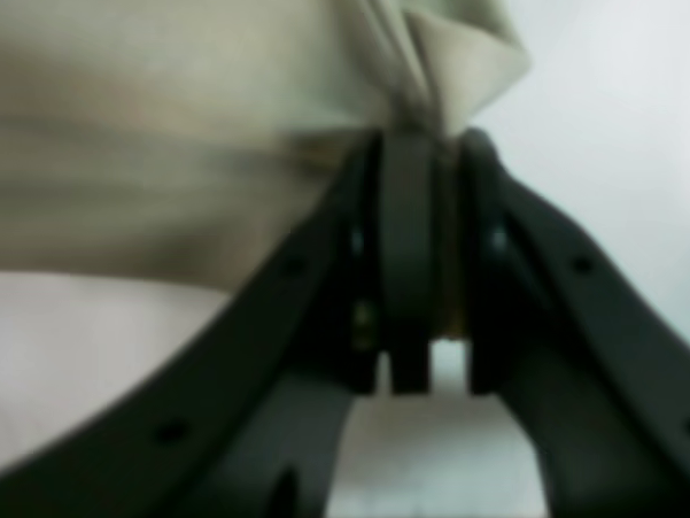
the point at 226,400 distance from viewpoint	2.6 in.
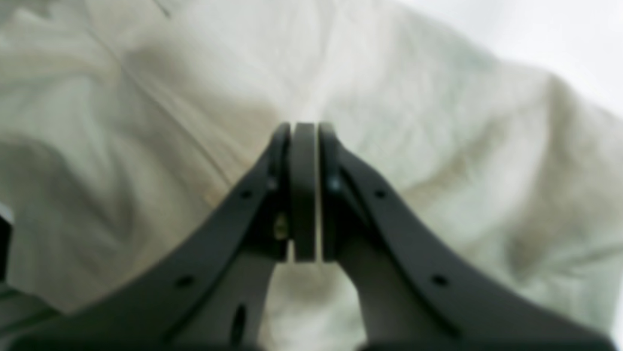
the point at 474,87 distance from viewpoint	6.1 in.
